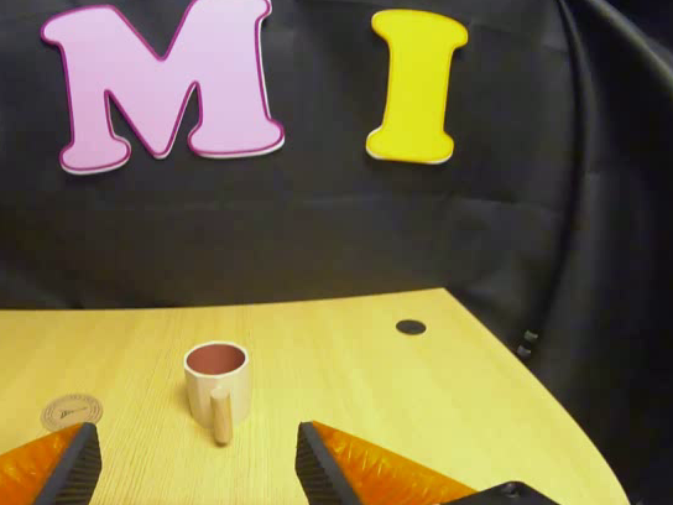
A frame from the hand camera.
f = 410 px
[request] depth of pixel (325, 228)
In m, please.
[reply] Roughly 0.701 metres.
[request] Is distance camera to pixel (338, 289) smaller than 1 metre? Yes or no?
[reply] Yes.
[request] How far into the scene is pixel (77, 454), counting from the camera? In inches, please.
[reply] Roughly 3.7 inches.
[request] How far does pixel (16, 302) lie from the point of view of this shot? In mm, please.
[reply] Roughly 636 millimetres.
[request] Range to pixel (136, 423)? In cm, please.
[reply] Roughly 42.1 centimetres.
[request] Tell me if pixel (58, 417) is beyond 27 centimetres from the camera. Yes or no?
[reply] Yes.
